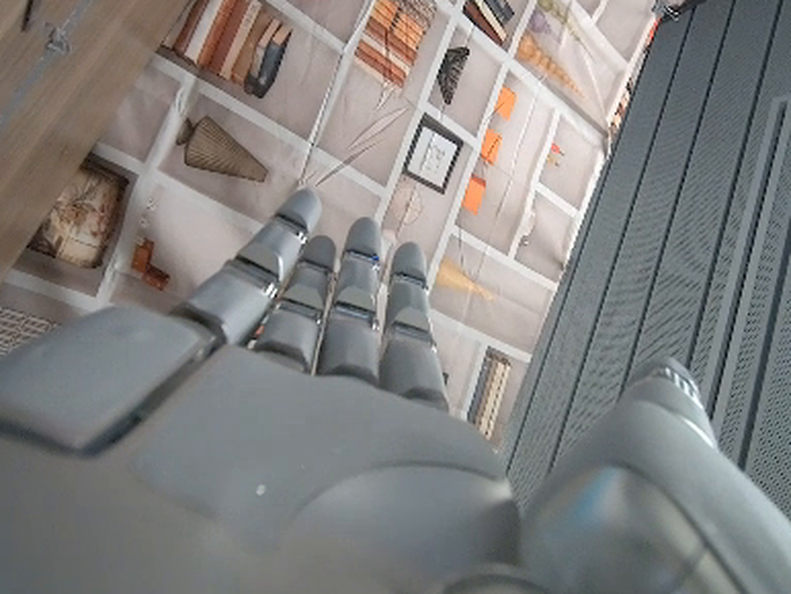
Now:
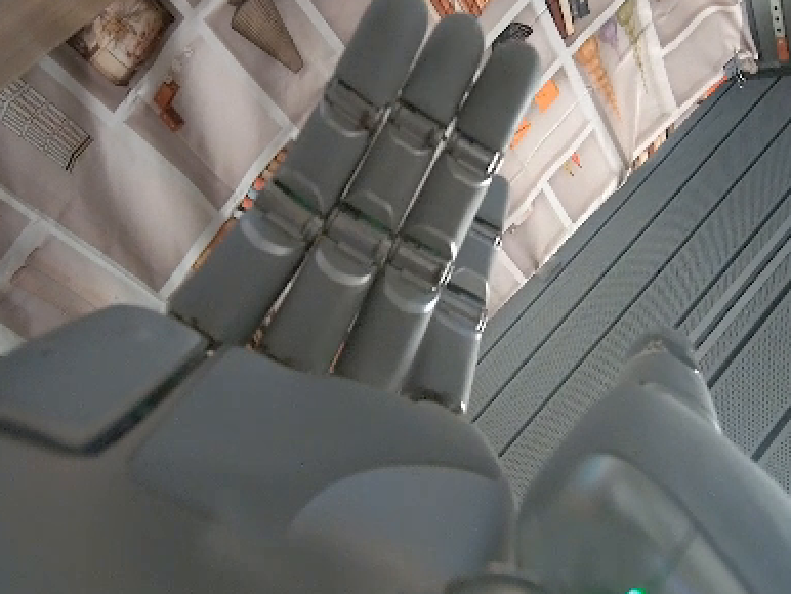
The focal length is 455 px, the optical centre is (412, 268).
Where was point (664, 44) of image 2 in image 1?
[592, 11]
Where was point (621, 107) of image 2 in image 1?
[578, 83]
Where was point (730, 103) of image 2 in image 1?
[665, 43]
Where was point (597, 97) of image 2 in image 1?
[552, 84]
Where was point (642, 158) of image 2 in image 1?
[616, 122]
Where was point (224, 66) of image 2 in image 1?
[191, 204]
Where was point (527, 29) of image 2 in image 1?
[464, 51]
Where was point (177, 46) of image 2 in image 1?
[139, 204]
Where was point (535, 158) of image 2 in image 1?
[519, 164]
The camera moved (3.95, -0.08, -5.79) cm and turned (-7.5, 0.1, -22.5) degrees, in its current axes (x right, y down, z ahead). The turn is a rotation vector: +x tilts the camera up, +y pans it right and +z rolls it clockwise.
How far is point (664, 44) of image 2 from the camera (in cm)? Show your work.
In image 1: (592, 11)
Lens distortion: small, but non-square pixels can throw off triangulation
Depth ~ 102.3 cm
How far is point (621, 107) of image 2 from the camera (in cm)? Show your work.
In image 1: (578, 83)
Lens distortion: small, but non-square pixels can throw off triangulation
Depth ~ 102.7 cm
